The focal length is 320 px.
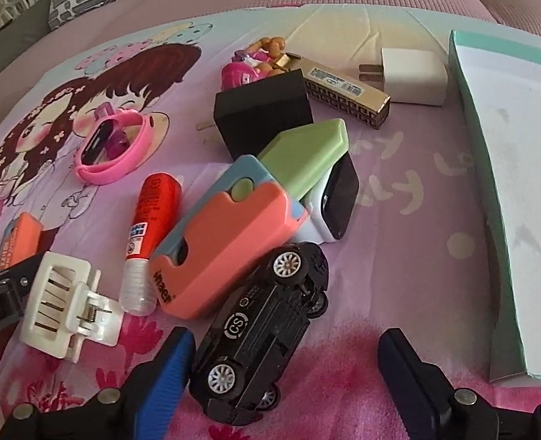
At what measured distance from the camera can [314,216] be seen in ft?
0.41

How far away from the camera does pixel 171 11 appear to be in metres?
0.46

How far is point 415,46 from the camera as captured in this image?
22.3cm

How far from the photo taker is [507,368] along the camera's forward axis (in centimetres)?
7.7

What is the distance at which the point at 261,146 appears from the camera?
0.584 ft

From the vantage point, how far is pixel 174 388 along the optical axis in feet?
0.29

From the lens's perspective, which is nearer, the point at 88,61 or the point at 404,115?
the point at 404,115

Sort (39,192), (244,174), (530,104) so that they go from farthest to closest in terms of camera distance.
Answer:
(39,192), (530,104), (244,174)

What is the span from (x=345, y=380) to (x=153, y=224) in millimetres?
111

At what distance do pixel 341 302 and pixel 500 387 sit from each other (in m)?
0.08

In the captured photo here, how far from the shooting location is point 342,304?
12.7 cm

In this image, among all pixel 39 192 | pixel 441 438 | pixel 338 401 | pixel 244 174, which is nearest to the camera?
pixel 441 438

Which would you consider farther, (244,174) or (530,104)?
(530,104)

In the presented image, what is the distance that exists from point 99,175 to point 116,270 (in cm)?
7.5

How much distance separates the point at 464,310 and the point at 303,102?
0.402 feet

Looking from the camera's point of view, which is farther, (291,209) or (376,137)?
(376,137)

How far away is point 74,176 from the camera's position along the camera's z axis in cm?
22.3

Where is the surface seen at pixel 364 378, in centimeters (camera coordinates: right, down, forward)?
(3.6, 5.9, 10.7)

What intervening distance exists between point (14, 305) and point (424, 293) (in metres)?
0.18

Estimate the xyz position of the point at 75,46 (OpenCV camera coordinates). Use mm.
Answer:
(-468, -427, 584)

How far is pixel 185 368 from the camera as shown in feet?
0.32

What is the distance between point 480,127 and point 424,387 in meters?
0.12

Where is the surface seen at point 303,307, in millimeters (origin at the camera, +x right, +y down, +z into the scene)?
(12, 31, 111)
